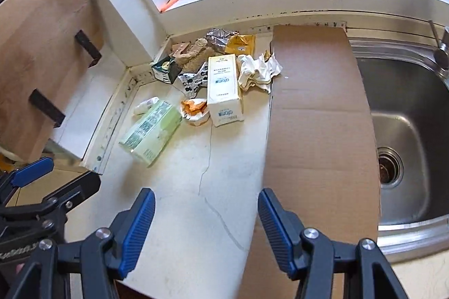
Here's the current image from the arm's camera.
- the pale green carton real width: 5.9 cm
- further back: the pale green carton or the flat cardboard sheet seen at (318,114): the pale green carton
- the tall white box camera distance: 32.6 cm
